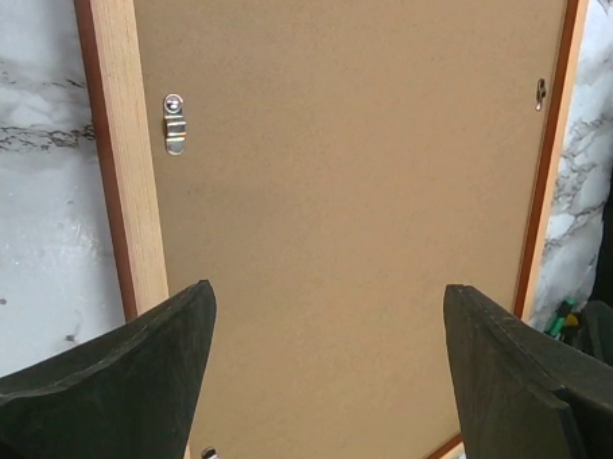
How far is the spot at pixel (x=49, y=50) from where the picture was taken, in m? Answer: about 0.191 meters
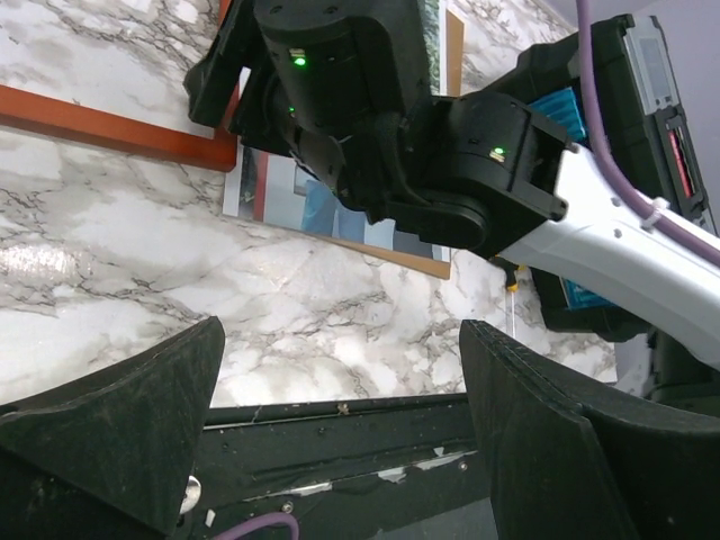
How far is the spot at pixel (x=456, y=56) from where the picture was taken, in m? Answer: about 0.647 meters
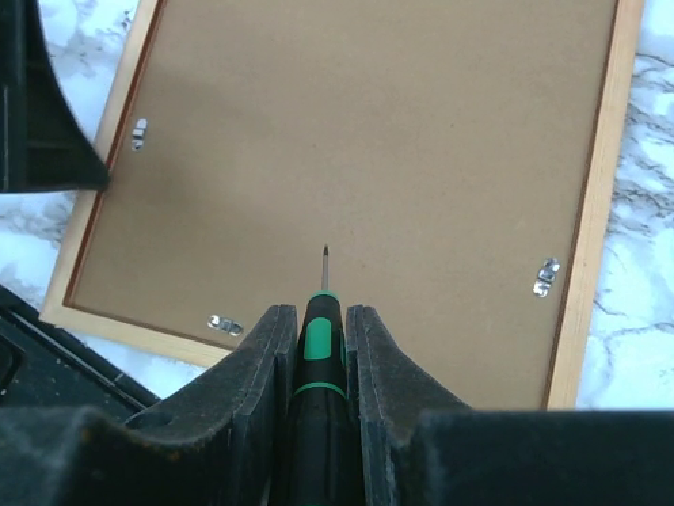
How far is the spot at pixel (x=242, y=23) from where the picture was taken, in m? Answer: about 0.374 meters
